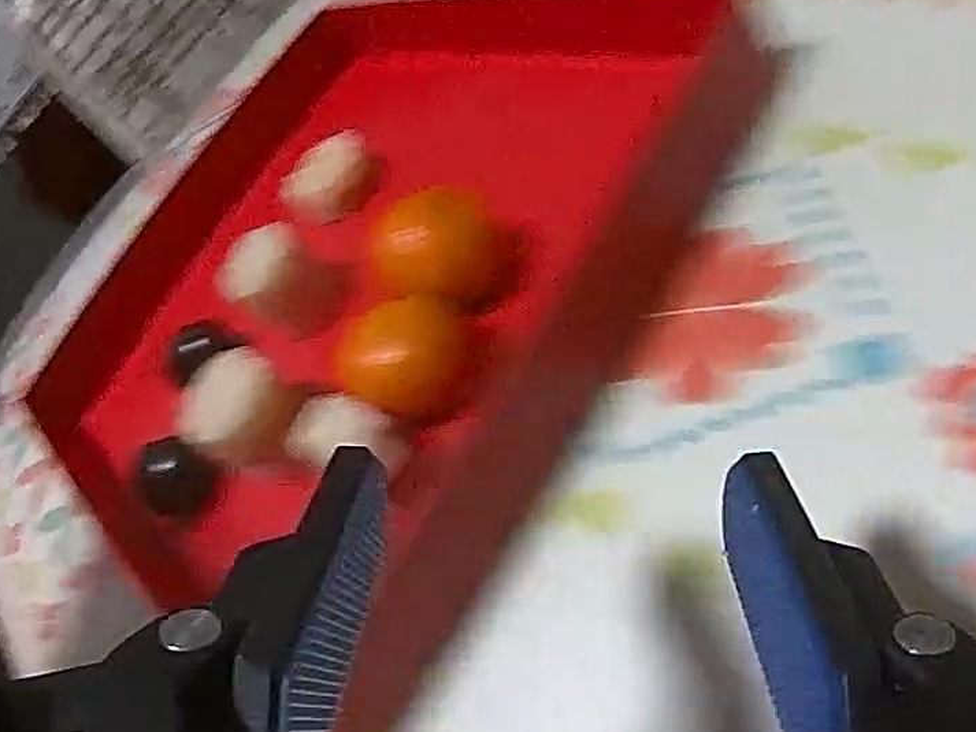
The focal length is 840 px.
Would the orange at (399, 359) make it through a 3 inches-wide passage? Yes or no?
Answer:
Yes
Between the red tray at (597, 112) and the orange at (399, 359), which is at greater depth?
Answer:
The red tray
